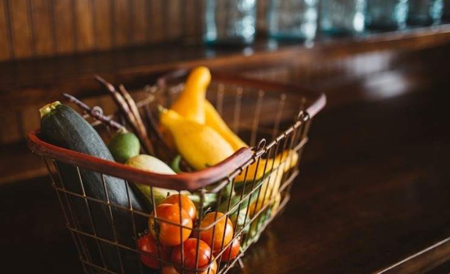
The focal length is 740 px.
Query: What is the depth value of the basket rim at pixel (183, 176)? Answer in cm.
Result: About 84 cm.
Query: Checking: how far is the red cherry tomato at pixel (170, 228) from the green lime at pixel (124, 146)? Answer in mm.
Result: About 213 mm.
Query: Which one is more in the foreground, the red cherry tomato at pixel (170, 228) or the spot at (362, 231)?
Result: The red cherry tomato at pixel (170, 228).
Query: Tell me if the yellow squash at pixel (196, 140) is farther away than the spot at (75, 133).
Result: Yes.
